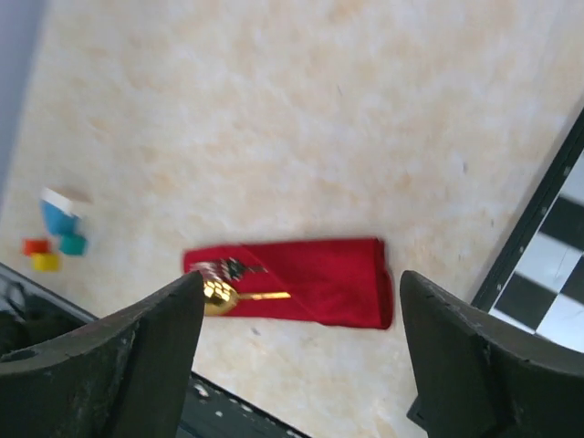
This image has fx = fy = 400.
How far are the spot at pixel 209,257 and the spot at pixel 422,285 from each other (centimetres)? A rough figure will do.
38 centimetres.

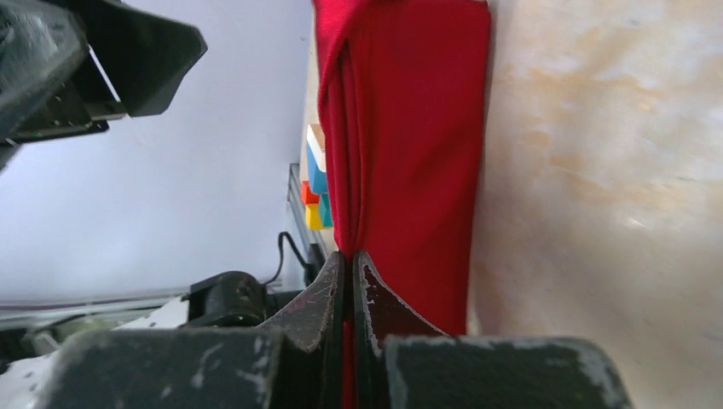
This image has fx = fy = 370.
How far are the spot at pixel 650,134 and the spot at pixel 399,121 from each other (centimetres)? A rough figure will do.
9 centimetres.

